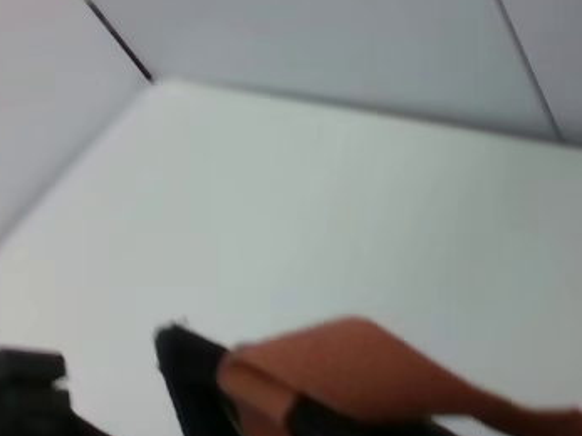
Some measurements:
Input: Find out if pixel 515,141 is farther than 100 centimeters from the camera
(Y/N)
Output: N
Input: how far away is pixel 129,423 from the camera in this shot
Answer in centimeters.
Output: Pixel 129,423 sits about 61.4 centimeters away.
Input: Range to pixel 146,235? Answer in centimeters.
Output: It's 72.7 centimeters away.
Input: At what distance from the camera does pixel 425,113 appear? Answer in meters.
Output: About 0.650 meters.
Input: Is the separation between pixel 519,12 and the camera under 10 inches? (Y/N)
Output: N
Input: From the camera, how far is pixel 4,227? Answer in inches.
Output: Its depth is about 32.0 inches.
